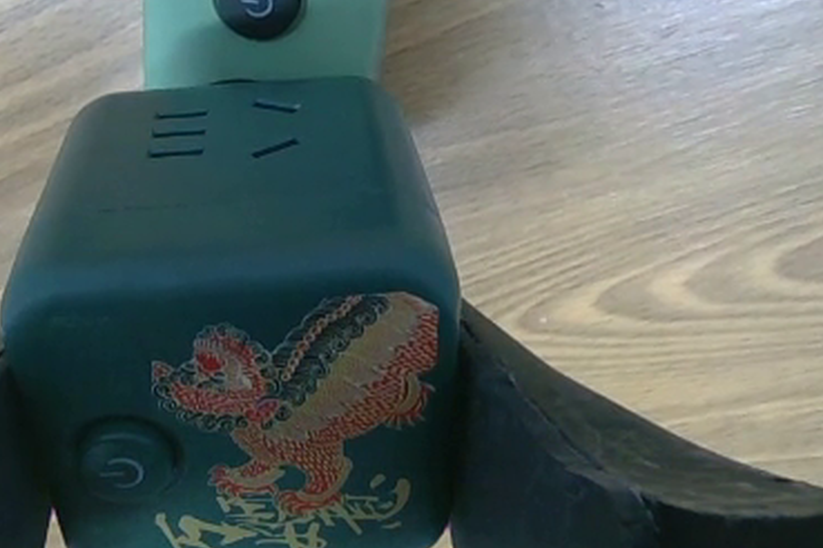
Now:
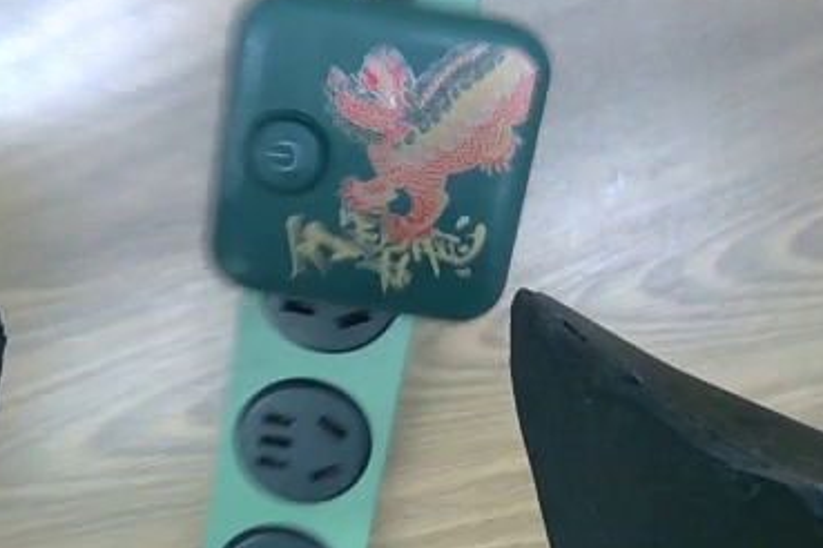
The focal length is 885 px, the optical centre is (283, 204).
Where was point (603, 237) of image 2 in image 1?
[553, 255]
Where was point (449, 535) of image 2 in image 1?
hidden
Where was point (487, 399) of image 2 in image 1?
hidden
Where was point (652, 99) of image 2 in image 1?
[614, 110]
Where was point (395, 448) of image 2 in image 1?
hidden
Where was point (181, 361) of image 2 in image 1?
hidden
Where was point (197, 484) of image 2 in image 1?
hidden
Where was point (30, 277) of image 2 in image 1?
out of view
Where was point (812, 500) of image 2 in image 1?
on the gripper
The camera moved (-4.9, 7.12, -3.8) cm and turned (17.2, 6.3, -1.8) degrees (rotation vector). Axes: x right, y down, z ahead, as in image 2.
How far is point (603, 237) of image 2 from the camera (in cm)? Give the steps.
In image 1: (553, 255)
Lens distortion: small
With the camera's turn undone = (553, 255) rotated by (-17.2, -6.3, 1.8) degrees = (457, 537)
Disparity in y = 537 − 237 = 300 px
Pixels from centre = 537 − 204 = 333 px
Depth = (focal length × move down − pixels from centre × move ahead) ÷ disparity = (885 × 7.12 − 333 × (-3.8)) ÷ 300 = (6301.2 − (-1265.4)) ÷ 300 = 7566.6 ÷ 300 = 25.2 cm
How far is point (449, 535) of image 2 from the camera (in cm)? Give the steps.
In image 1: hidden, so can't triangulate
Depth by eye ≈ 27.4 cm
